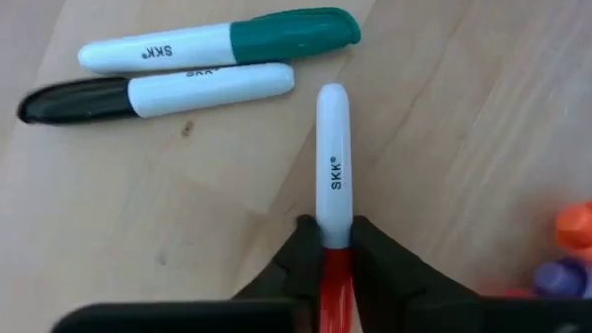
Query: Tell me which of the spot at pixel (525, 164) and the spot at pixel (415, 286) is more distant from the lens.
Result: spot at pixel (525, 164)
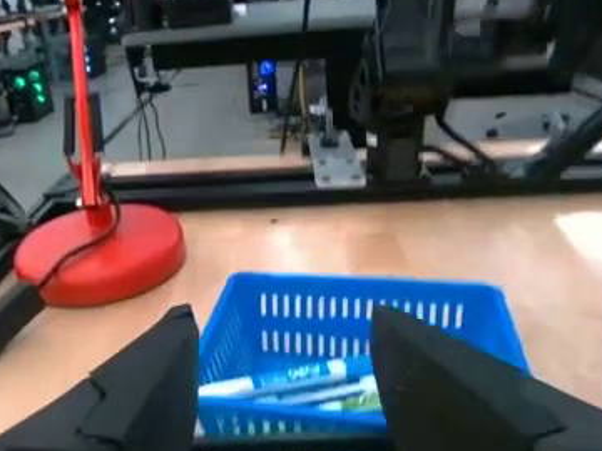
Query: Tell me which of the spot at pixel (398, 20) and the spot at pixel (19, 97) is more distant from the lens.
Result: spot at pixel (19, 97)
